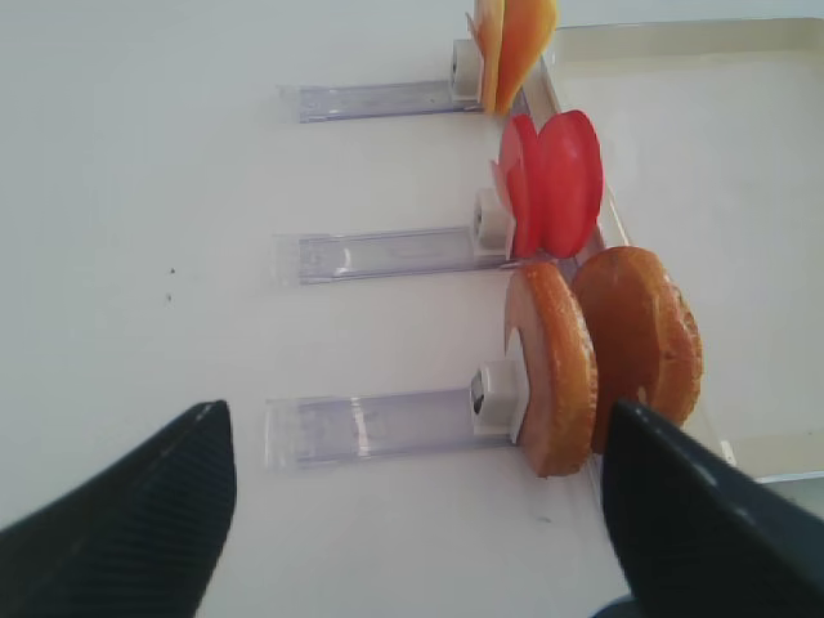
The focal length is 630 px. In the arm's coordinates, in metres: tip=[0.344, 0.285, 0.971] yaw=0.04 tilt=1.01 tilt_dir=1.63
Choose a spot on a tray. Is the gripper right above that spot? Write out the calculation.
Tray: pixel (702, 108)
Going straight down, the gripper lands at: (432, 611)
Gap right in the image ≈ 0.214 m
Gap up in the image ≈ 0.336 m
Image right, in the arm's axes = (cos(yaw), sin(yaw)) = (cos(0.04), sin(0.04)) = (0.999, 0.040)
Image up, in the arm's axes = (-sin(yaw), cos(yaw)) = (-0.040, 0.999)
Move = gap right × image right + gap up × image up = 0.214 × (0.999, 0.040) + 0.336 × (-0.040, 0.999) = (0.200, 0.344) m
Goal = tip + move = (0.344, 0.285) + (0.200, 0.344) = (0.544, 0.629) m
Distance to move = √(0.200² + 0.344²) = 0.398 m
Lined up (within 0.02 m)? 0.398 ≥ 0.02, so no
